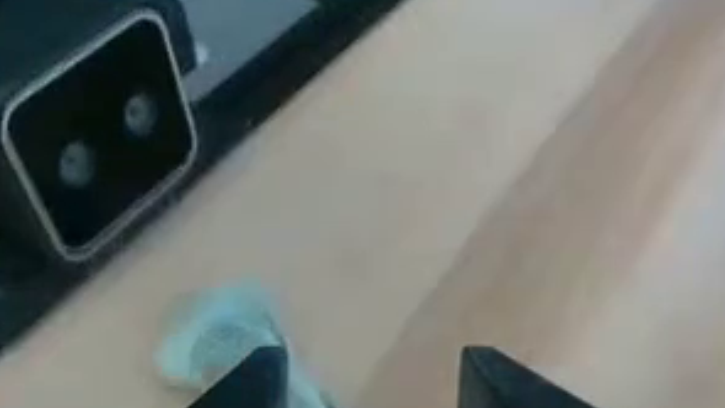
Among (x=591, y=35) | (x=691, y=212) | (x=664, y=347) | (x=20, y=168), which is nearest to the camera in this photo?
(x=20, y=168)

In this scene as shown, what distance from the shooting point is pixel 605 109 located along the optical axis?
0.22 metres

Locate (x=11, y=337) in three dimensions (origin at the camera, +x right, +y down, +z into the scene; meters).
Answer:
(-0.075, 0.029, 0.166)

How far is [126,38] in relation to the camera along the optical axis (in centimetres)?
16.1

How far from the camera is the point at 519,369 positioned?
0.325 feet

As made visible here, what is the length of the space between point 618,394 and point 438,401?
3.6 centimetres

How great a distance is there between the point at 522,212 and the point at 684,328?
44mm

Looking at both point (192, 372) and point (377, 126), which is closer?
point (192, 372)

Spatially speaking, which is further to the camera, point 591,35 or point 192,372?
point 591,35

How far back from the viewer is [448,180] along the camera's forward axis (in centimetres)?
20.0

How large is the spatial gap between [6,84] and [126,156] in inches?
1.29

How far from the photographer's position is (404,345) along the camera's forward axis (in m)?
0.17

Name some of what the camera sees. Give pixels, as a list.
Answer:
- sachet (242,347)

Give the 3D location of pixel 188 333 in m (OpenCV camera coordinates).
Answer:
(-0.037, 0.027, 0.168)

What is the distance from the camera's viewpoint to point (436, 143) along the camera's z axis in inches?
8.23

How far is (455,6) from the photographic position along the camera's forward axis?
24.9 cm

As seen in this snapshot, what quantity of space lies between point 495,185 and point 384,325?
50 mm

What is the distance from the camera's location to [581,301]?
6.98 inches
